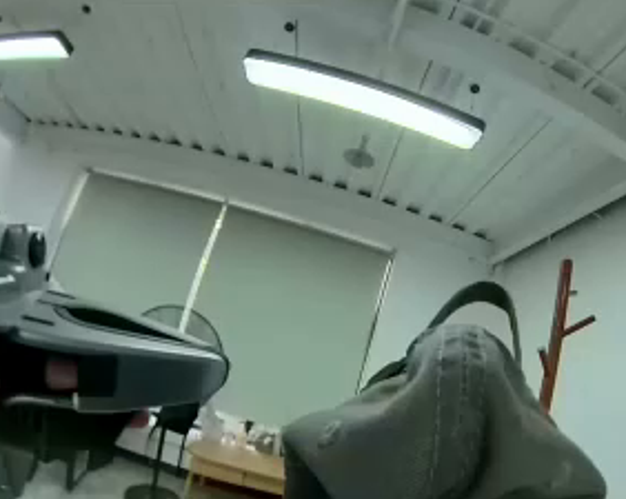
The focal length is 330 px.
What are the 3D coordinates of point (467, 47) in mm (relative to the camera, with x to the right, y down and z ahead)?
(615, -932, 1336)

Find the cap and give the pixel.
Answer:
(449,422)

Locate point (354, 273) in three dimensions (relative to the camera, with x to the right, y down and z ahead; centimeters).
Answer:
(38.9, 23.1, 326.8)

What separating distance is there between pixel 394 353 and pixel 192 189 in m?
2.521

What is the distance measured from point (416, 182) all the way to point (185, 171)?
2225 millimetres

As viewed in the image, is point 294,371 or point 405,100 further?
point 294,371

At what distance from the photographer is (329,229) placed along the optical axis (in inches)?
130.69

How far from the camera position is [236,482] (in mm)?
2067

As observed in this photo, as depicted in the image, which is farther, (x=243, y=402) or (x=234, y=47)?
(x=243, y=402)

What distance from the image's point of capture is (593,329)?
1.482 m

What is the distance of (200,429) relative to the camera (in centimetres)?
278.5

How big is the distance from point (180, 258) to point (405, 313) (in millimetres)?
2222

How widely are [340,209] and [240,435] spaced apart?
2259mm

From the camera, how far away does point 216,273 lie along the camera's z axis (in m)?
3.305

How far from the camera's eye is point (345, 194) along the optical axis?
3240mm

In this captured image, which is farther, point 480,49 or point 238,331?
point 238,331

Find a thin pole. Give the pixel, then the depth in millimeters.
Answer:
(556, 340), 632 millimeters

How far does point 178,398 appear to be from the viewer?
172mm

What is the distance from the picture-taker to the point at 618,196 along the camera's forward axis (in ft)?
4.927
